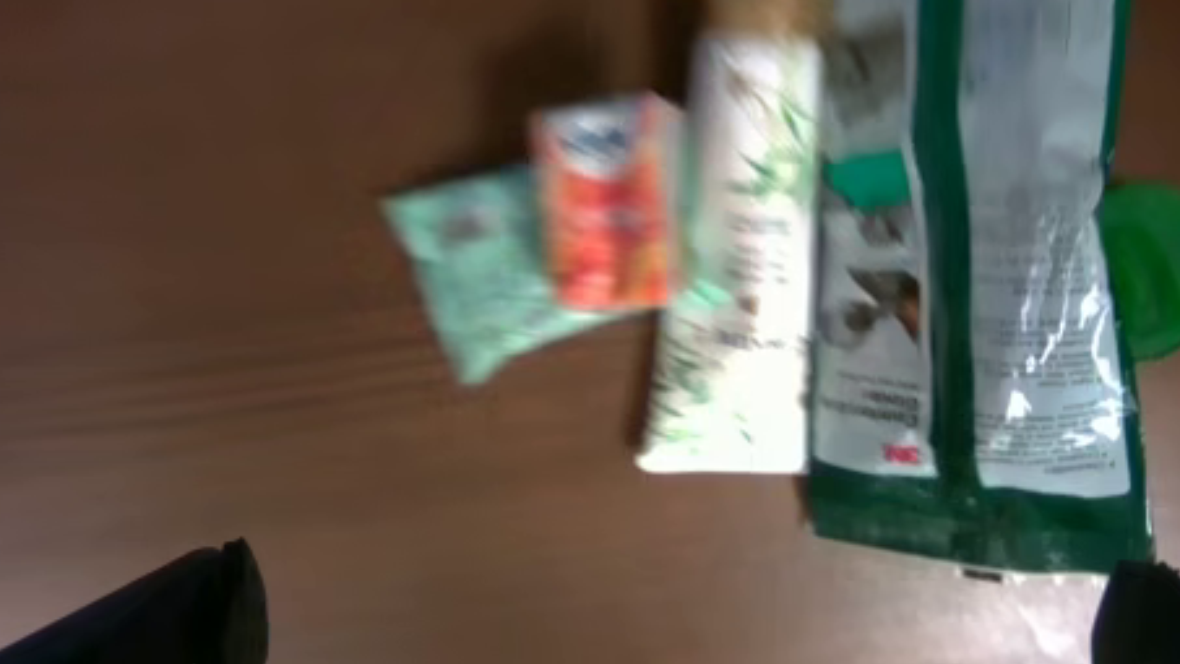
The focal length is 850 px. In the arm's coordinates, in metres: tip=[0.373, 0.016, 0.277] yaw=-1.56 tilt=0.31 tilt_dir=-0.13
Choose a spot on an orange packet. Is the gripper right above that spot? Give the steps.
Orange packet: pixel (605, 144)
Spot straight below the gripper: (634, 300)
Gap right in the image ≈ -0.010 m
Gap up in the image ≈ 0.063 m
Image right, in the arm's axes = (cos(yaw), sin(yaw)) = (cos(-1.56), sin(-1.56)) = (0.011, -1.000)
Image up, in the arm's axes = (-sin(yaw), cos(yaw)) = (1.000, 0.011)
Move = gap right × image right + gap up × image up = -0.010 × (0.011, -1.000) + 0.063 × (1.000, 0.011) = (0.063, 0.011) m
Goal = tip + move = (0.373, 0.016) + (0.063, 0.011) = (0.436, 0.027) m
Length of the move = √(0.063² + 0.011²) = 0.064 m
Lined up (within 0.02 m)? 0.064 ≥ 0.02, so no
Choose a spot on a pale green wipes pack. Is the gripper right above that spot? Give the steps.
Pale green wipes pack: pixel (467, 222)
Spot straight below the gripper: (634, 300)
Gap right in the image ≈ -0.066 m
Gap up in the image ≈ 0.035 m
Image right, in the arm's axes = (cos(yaw), sin(yaw)) = (cos(-1.56), sin(-1.56)) = (0.011, -1.000)
Image up, in the arm's axes = (-sin(yaw), cos(yaw)) = (1.000, 0.011)
Move = gap right × image right + gap up × image up = -0.066 × (0.011, -1.000) + 0.035 × (1.000, 0.011) = (0.034, 0.066) m
Goal = tip + move = (0.373, 0.016) + (0.034, 0.066) = (0.407, 0.082) m
Length of the move = √(0.034² + 0.066²) = 0.074 m
Lined up (within 0.02 m)? 0.074 ≥ 0.02, so no
